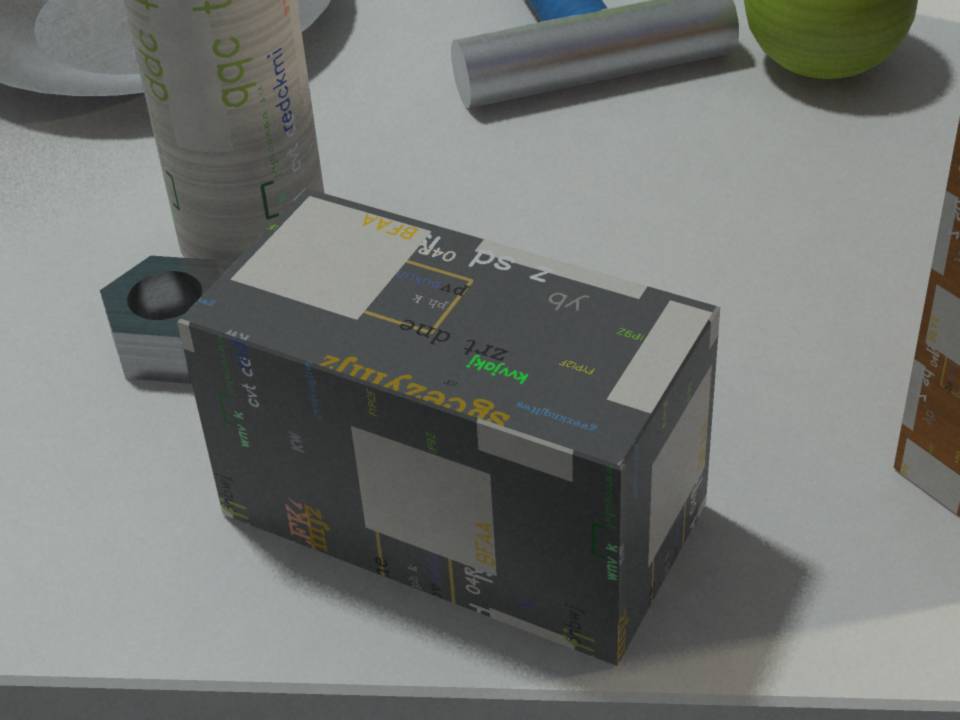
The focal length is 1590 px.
Prompt: What is the distance between the nut at pixel x=155, y=300 and the box at pixel x=458, y=415, measured point to point? No need to be exact. Write numbers in words.
Response: eighteen centimetres

Prompt: How much deeper does the nut at pixel x=155, y=300 sit in the image than the spot at x=218, y=438? No need to be exact. Write numbers in words.
Response: eight centimetres

Prompt: What's the length of the vector from the spot at x=370, y=429 to the spot at x=101, y=144? No need to be exact. Write numbers in words.
Response: twenty-six centimetres

